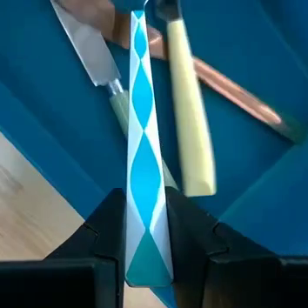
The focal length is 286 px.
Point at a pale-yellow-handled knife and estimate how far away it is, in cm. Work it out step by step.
Position in the image: (190, 122)
Endpoints: (173, 99), (200, 95)
Span in pixels = sqrt((200 - 173)**2 + (99 - 95)**2) = 27 px
Real span ~ 1.8 cm
Depth = focal length * real span / span in pixels = 286 * 1.8 / 27 = 19.1 cm
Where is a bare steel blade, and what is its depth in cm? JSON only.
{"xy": [91, 52], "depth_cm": 17.6}
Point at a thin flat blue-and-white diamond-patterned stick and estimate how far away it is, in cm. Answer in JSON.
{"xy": [142, 103], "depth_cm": 11.5}
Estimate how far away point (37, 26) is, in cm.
17.7
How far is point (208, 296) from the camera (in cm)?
6.2
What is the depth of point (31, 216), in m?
0.185
